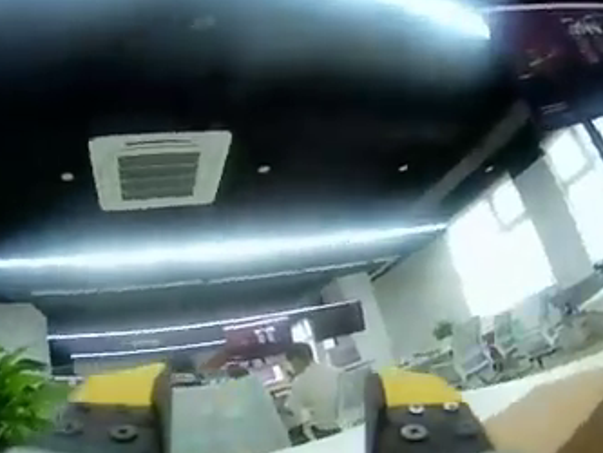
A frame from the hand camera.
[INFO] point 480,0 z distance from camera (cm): 212
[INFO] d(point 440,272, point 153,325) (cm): 436
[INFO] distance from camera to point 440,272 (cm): 542
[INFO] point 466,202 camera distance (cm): 510
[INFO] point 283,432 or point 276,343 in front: point 283,432
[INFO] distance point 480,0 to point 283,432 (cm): 278
